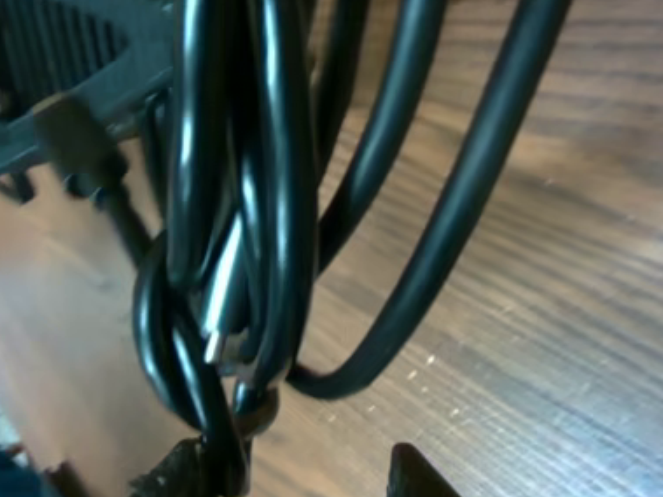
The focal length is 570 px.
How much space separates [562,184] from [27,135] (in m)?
0.15

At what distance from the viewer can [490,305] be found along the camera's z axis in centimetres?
18.6

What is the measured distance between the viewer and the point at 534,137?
170 millimetres

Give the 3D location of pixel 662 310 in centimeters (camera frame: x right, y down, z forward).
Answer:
(8.7, 1.7, 15.2)

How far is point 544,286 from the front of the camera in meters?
0.17

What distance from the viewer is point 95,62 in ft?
0.43

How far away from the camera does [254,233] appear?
3.26 inches

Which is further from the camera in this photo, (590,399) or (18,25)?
(590,399)

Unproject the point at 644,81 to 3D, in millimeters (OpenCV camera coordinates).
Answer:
(80, -43, 149)

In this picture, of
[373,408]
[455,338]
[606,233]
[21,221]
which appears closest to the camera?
[606,233]

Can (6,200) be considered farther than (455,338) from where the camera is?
Yes

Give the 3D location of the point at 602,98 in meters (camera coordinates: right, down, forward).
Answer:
(0.073, -0.040, 0.157)

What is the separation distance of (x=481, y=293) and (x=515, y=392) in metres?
0.03

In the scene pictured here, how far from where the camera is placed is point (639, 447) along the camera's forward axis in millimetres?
160

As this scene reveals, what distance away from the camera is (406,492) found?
0.08 m

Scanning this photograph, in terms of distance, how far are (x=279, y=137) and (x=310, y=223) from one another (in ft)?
0.04

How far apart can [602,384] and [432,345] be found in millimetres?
57

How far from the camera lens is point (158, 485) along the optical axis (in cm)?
7.2

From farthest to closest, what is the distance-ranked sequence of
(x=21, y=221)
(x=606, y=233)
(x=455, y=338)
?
(x=21, y=221)
(x=455, y=338)
(x=606, y=233)

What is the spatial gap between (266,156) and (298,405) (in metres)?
0.20

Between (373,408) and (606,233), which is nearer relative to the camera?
(606,233)

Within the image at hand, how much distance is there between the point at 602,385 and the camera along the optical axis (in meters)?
0.17

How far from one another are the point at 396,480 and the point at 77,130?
10.2 cm
